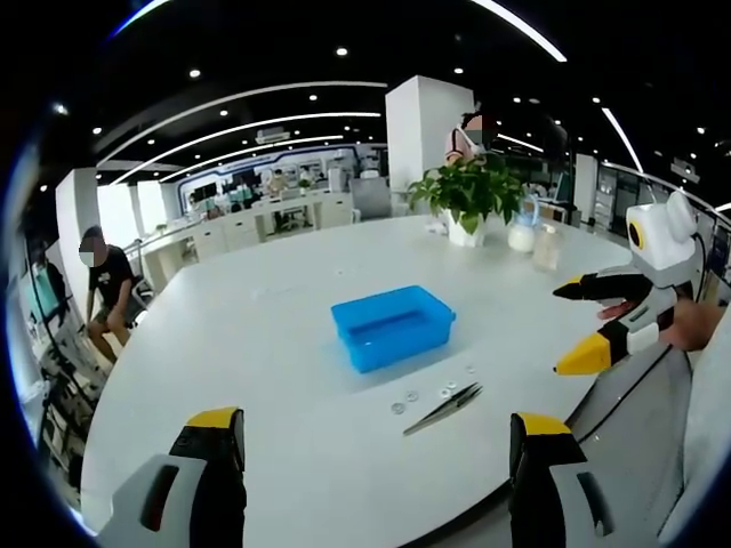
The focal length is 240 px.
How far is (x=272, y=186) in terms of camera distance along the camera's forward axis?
409.2 cm

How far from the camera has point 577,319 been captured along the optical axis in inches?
15.17

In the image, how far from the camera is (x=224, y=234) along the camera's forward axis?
2.213 m

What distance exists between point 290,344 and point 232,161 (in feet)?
18.495

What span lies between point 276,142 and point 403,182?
10.509 ft

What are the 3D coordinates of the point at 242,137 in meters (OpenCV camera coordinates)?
(-2.864, -3.346, 3.722)

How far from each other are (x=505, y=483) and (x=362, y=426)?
0.182 m

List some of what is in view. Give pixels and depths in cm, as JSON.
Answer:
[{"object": "pale jug", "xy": [523, 235], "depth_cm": 70.3}]

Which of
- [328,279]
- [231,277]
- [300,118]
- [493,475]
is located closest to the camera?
[493,475]

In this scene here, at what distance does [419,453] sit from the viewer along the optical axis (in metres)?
0.220

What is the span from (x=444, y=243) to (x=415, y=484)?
0.770 meters

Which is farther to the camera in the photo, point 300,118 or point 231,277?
point 300,118

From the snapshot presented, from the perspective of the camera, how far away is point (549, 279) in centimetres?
55.2

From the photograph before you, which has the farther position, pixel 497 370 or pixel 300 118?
pixel 300 118

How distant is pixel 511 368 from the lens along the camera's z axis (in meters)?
0.311

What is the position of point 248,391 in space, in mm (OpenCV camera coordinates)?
(-195, 147, 307)

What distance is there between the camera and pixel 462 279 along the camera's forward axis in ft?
1.907

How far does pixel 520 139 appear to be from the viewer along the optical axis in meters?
3.766
